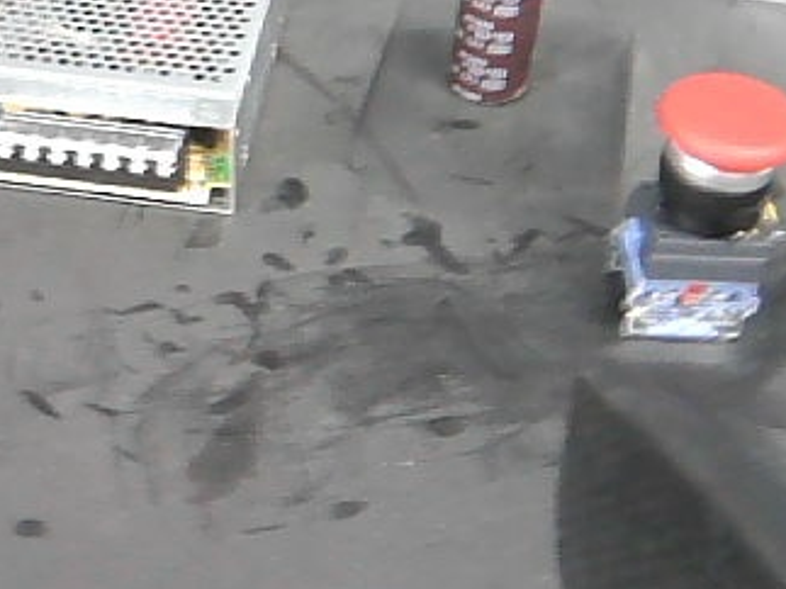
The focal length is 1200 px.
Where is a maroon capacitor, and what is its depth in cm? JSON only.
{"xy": [497, 15], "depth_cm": 43.1}
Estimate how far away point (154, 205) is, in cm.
41.3
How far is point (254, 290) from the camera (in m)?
0.384
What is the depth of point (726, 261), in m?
0.346
